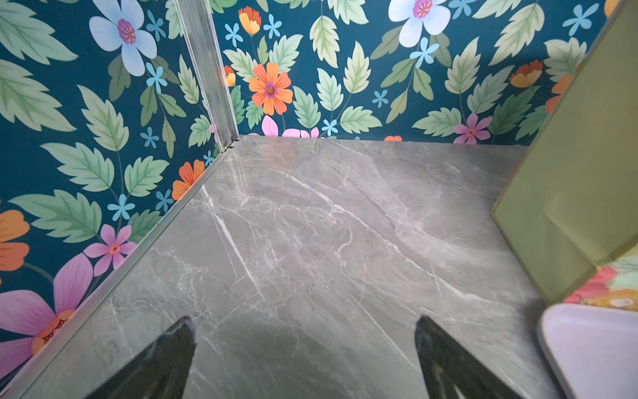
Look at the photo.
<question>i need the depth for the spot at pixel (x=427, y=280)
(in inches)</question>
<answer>8.1 in</answer>
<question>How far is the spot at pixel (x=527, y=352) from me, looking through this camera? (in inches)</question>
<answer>6.3 in</answer>
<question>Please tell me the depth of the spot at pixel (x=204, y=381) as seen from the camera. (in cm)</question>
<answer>15.9 cm</answer>
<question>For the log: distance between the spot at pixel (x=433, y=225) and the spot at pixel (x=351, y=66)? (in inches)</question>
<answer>11.1 in</answer>
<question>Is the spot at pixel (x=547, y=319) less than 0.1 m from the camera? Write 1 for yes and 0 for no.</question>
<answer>0</answer>
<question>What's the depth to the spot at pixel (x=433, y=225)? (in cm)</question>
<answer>25.3 cm</answer>
